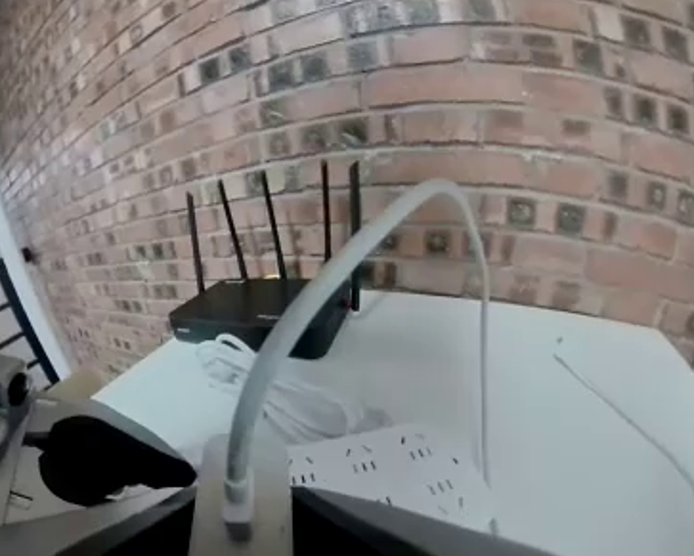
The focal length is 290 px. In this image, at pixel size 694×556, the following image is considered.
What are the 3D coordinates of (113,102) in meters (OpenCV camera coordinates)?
(-0.533, -0.492, 0.550)

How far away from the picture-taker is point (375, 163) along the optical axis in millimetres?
487

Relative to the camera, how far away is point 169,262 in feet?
2.20

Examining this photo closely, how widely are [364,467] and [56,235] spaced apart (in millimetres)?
1347

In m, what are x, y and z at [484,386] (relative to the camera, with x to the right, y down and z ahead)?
(0.143, 0.101, 0.280)

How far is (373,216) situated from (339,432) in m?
0.38

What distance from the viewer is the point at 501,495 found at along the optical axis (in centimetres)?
17.4

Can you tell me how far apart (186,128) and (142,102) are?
0.16 meters

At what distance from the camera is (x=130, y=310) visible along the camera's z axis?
2.585ft

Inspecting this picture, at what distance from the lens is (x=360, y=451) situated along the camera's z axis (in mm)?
182

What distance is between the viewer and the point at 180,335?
0.37 m

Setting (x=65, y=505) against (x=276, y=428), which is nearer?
(x=65, y=505)

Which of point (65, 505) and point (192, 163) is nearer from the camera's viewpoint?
point (65, 505)

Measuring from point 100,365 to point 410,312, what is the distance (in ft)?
4.76

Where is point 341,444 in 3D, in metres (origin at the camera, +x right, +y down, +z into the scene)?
(0.001, 0.117, 0.188)

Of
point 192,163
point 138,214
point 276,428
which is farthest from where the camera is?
point 138,214

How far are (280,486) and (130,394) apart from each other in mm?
306

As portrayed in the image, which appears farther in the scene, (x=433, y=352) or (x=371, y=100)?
(x=371, y=100)

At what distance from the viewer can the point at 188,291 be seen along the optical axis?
2.247 feet

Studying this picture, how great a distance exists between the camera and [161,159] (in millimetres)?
576

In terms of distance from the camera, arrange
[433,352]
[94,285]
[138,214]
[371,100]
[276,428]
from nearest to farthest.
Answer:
[276,428] → [433,352] → [371,100] → [138,214] → [94,285]

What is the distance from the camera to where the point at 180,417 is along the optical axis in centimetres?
23.2

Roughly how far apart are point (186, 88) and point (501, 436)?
749mm
